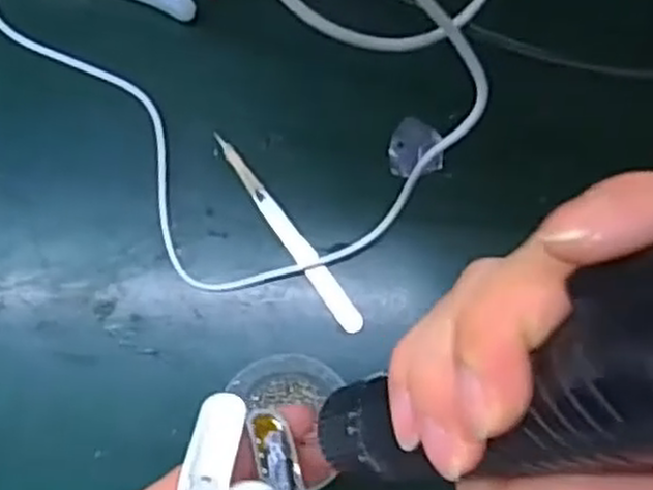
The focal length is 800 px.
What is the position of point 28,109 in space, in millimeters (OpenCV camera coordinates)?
(-161, -71, 443)

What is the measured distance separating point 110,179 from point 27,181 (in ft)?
0.154

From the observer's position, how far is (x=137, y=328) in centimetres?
41.6

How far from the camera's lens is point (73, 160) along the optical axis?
43.7 centimetres

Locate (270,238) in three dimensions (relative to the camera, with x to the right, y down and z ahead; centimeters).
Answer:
(-3.0, -0.2, 42.5)

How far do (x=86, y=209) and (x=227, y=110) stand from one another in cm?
9.2

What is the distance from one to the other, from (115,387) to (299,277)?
0.112 meters

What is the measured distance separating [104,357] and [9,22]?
0.187 m

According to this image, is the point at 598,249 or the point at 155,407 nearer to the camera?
the point at 598,249

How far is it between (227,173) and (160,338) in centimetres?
9.4

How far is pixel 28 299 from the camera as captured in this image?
42.2 cm

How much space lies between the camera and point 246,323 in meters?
0.419

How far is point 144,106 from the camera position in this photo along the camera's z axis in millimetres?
434

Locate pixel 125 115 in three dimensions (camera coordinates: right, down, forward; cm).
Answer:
(-10.6, -6.7, 43.3)

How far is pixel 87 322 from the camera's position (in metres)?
0.418

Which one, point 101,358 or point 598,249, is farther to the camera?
point 101,358

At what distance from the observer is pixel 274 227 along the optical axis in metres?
0.425

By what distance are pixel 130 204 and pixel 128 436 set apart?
122 mm

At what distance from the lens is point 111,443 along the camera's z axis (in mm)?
405

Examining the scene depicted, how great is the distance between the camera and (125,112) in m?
0.434
